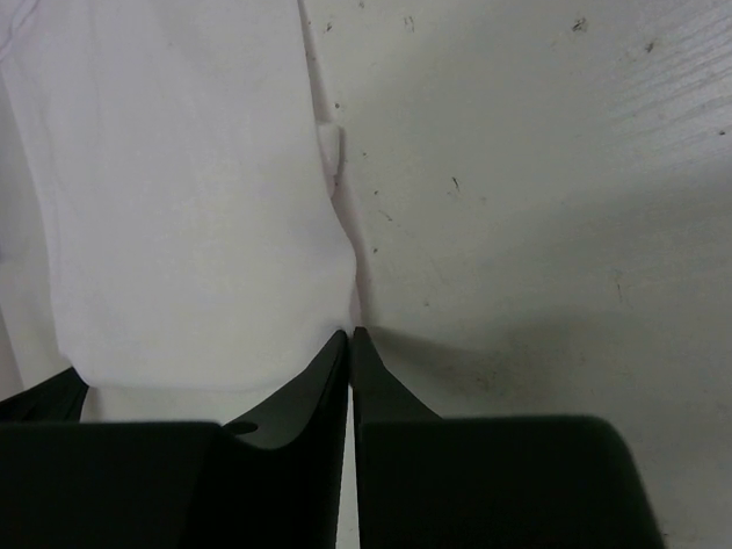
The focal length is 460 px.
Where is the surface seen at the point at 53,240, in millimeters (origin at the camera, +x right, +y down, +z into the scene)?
(-254, -27, 368)

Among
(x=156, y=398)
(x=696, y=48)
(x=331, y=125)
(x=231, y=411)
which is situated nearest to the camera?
(x=696, y=48)

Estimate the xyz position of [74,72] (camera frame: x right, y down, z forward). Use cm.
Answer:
(-17.7, -12.3, 27.6)

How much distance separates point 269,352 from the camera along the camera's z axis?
189 mm

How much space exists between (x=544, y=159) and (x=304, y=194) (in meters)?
0.083

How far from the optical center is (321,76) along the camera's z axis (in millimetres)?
145

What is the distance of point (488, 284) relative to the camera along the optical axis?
0.394 feet

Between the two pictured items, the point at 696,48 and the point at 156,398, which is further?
the point at 156,398

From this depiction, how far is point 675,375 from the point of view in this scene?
9.5cm

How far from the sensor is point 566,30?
0.097 meters

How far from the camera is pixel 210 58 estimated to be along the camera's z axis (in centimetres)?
18.2

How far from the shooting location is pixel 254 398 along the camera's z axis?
0.209 meters

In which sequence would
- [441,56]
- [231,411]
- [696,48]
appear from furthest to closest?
[231,411] > [441,56] > [696,48]

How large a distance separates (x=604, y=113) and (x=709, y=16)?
22 millimetres

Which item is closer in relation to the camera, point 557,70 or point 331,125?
point 557,70

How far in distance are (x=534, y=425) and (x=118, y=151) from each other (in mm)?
276

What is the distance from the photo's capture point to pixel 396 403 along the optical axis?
0.085m

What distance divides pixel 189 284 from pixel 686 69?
0.681ft

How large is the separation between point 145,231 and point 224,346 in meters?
0.085

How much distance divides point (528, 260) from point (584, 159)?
26 millimetres

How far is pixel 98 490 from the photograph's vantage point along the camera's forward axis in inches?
1.21

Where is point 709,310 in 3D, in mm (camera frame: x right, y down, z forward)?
(68, 7, 89)

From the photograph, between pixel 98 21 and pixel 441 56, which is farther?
pixel 98 21
